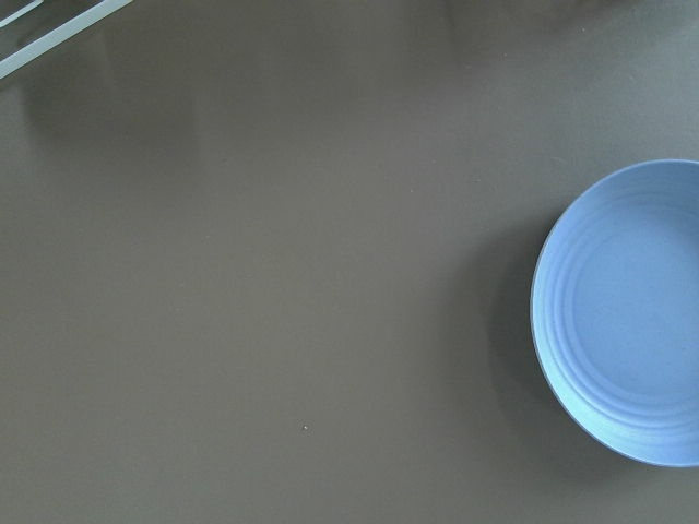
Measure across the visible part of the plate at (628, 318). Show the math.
Physical size ≈ 20.0 cm
Edge pixels: (614, 173), (614, 451)
Apparent size = 451 - 173 = 278 px
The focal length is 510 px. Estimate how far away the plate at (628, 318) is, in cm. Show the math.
Distance = focal length · physical size / apparent size = 510 · 20.0 / 278 = 36.7 cm
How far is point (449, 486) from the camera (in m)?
0.378
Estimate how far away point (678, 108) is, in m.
0.408
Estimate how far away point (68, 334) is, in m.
0.367
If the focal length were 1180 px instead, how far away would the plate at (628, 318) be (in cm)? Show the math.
Distance = focal length · physical size / apparent size = 1180 · 20.0 / 278 = 84.9 cm
